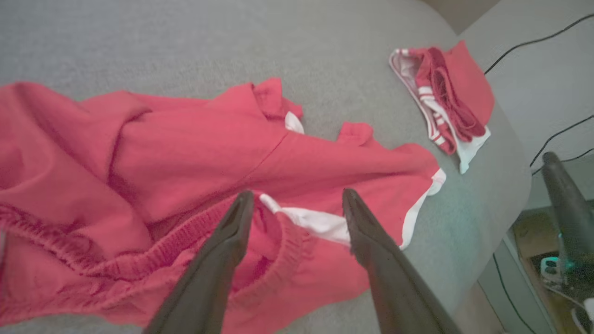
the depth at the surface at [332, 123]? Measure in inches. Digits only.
9.1
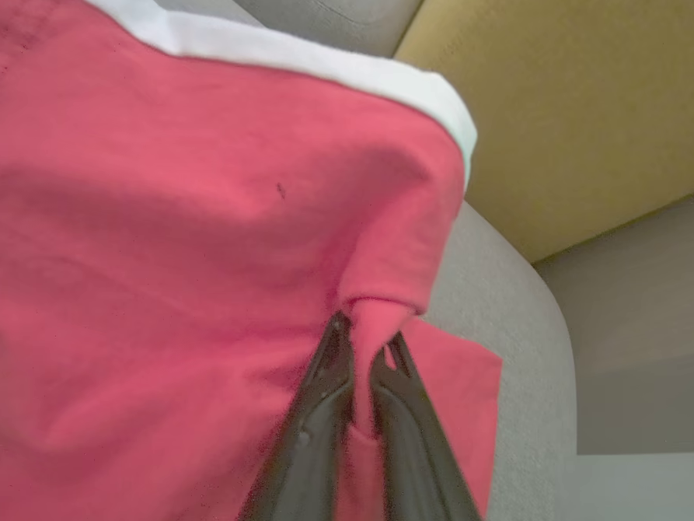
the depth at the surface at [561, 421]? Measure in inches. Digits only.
13.2
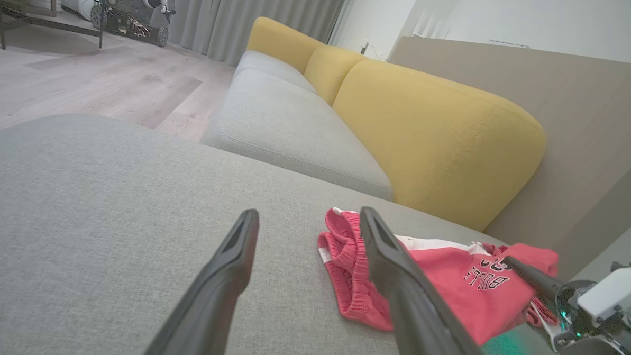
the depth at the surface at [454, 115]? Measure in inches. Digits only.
29.0
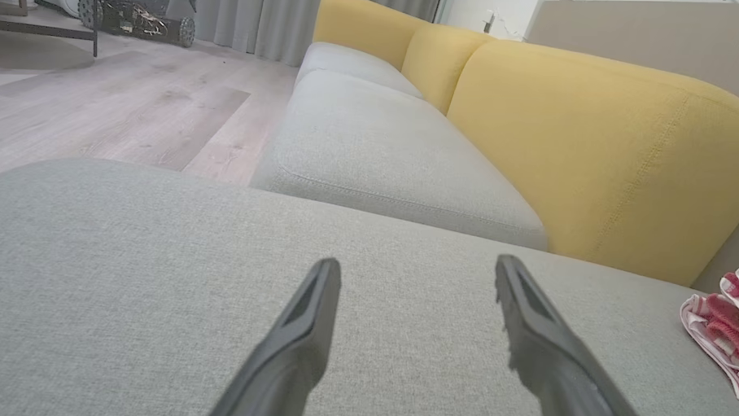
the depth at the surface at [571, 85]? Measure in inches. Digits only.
34.7
